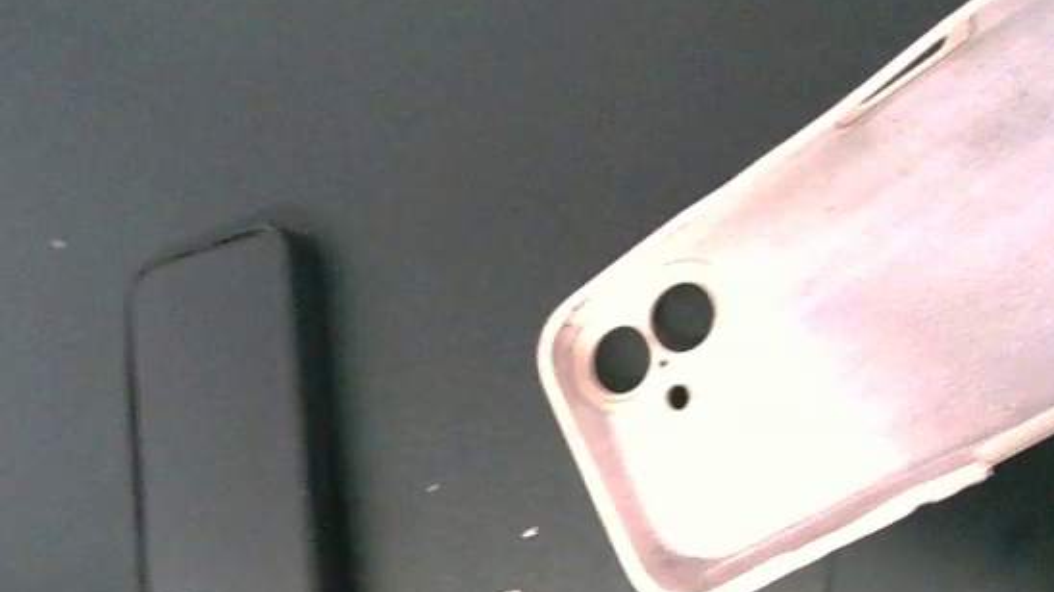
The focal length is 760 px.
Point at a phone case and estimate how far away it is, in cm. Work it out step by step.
Position in the image: (985, 248)
Edges: (844, 101), (1034, 441)
Apparent size = sqrt((1034 - 844)^2 + (441 - 101)^2) = 389 px
True size ≈ 7.7 cm
Distance from the camera = focal length * true size / apparent size = 760 * 7.7 / 389 = 15.0 cm
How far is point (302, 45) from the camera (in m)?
0.23
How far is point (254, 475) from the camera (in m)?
0.22
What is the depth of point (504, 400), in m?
0.19
